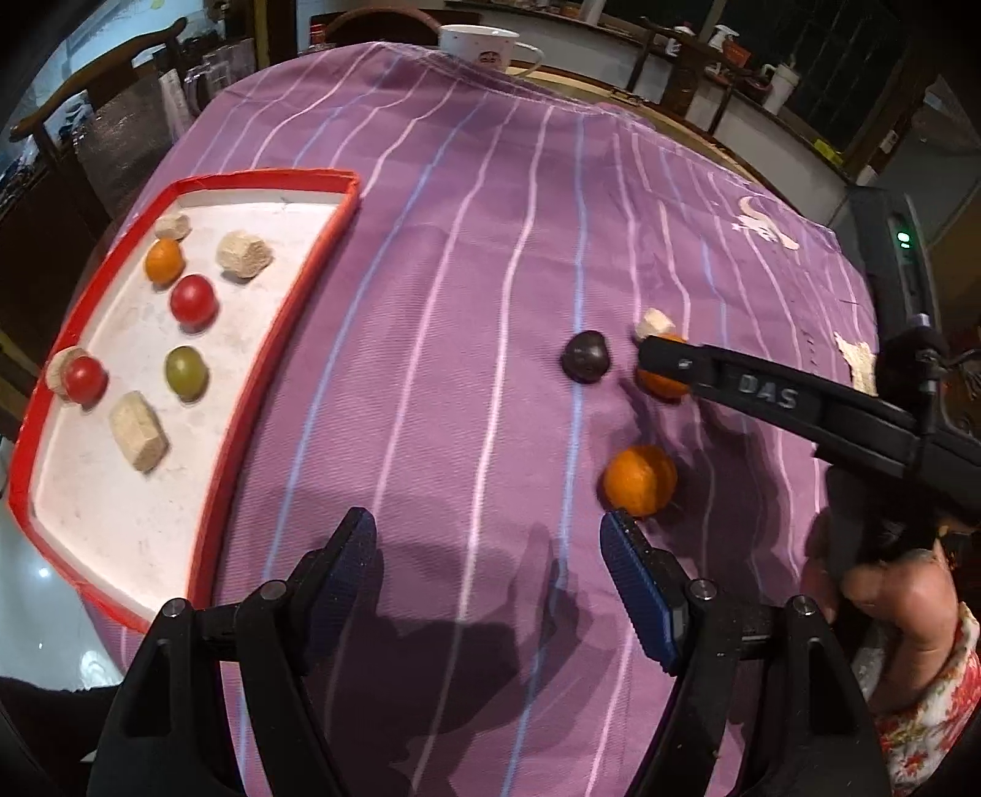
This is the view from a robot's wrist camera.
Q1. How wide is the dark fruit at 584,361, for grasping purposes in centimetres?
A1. 2.6

